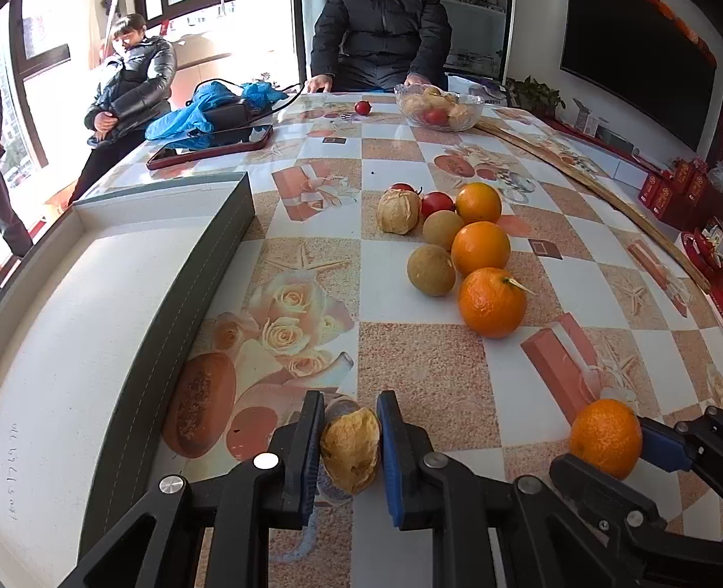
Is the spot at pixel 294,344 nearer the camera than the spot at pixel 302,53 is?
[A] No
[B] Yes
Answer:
B
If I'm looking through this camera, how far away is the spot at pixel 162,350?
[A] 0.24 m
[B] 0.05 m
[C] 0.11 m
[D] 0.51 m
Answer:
C
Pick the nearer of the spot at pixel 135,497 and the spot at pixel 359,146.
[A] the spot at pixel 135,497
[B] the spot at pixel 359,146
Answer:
A
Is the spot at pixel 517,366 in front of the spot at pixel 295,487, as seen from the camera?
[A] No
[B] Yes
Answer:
A
